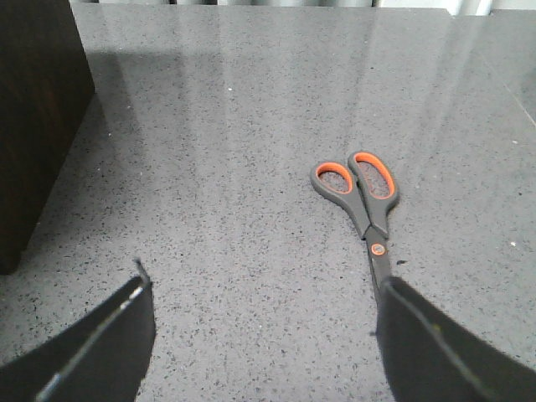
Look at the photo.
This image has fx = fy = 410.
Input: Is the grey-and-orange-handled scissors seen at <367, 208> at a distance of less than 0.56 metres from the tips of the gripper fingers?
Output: yes
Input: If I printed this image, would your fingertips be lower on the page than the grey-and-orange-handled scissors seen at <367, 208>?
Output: yes
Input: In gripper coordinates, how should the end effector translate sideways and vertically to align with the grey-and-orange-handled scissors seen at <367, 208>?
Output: right by 0.087 metres, then down by 0.069 metres
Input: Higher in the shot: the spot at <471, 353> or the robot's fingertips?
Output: the robot's fingertips
